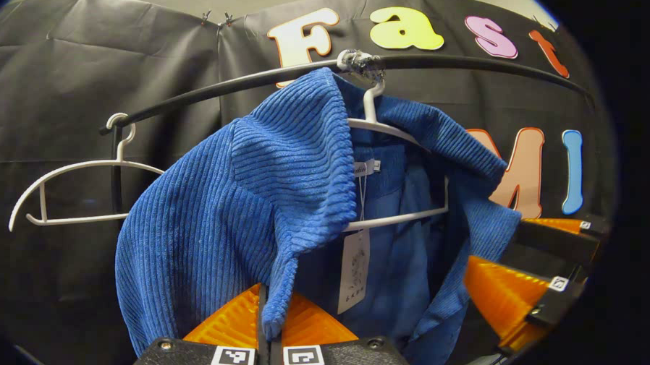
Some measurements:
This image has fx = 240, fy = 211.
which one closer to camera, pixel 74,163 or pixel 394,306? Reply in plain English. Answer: It's pixel 394,306.
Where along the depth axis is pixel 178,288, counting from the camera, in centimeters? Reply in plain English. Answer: Depth: 9.2 cm.
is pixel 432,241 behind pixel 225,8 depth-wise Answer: no
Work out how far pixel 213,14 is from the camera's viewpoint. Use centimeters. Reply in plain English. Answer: 77.2 cm or so.
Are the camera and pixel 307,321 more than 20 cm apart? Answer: no
